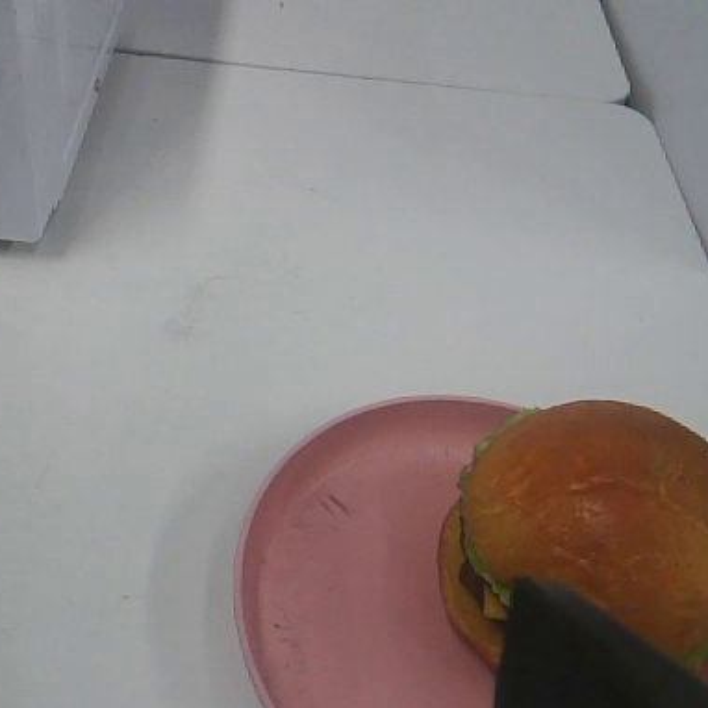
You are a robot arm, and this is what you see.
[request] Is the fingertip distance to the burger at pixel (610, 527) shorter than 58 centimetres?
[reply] Yes.
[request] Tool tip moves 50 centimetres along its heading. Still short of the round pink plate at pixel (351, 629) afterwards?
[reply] No.
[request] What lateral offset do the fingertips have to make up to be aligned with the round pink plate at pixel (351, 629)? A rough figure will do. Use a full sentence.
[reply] The sideways correction needed to align the end effector with the round pink plate at pixel (351, 629) is 5 centimetres to the right.
